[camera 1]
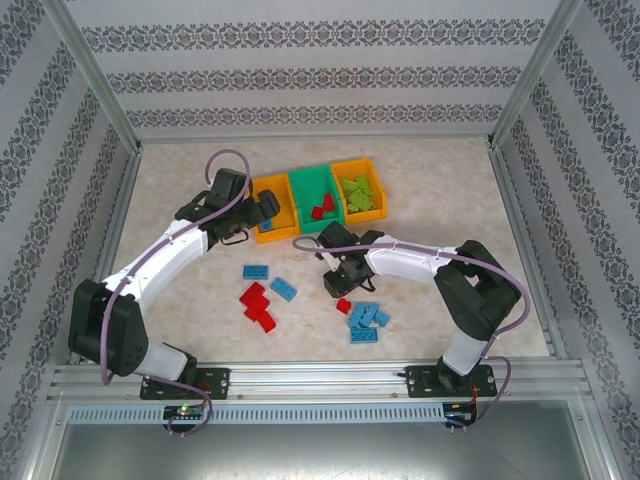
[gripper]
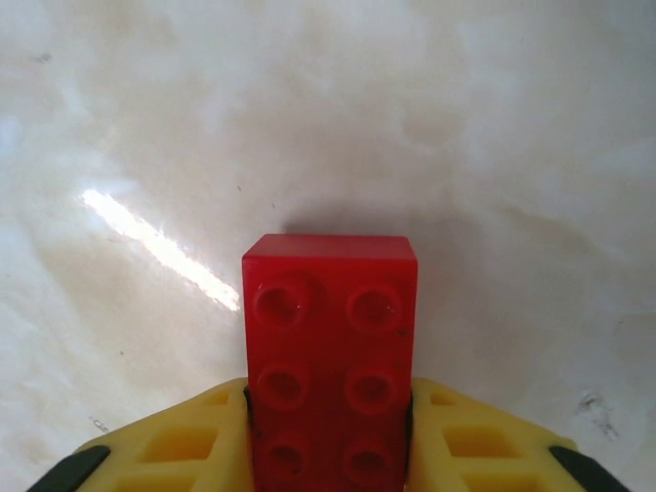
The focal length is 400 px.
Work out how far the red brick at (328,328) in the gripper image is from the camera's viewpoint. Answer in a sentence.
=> The distance from the camera to the red brick at (328,328) in the gripper image is 7.5 centimeters.
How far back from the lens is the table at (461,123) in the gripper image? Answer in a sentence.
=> From where the picture was taken, the table at (461,123) in the gripper image is about 8.6 centimeters away.
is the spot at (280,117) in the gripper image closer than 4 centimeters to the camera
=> No.
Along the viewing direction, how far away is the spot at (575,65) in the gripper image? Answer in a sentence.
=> In camera coordinates, the spot at (575,65) in the gripper image has a depth of 8.1 centimeters.
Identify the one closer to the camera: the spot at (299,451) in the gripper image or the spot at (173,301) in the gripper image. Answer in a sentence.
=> Between the spot at (299,451) in the gripper image and the spot at (173,301) in the gripper image, the lens is nearest to the spot at (299,451) in the gripper image.
